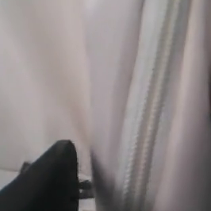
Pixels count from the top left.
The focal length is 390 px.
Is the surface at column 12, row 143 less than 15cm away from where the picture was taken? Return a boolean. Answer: false
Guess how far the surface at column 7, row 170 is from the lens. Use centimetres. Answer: Looks like 21.5cm.
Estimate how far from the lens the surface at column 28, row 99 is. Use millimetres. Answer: The depth is 222mm.
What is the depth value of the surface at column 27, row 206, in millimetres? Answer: 85mm, roughly.
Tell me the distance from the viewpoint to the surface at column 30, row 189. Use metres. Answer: Somewhere near 0.091m.
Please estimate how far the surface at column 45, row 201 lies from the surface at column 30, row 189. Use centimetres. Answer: It comes to 0.5cm.
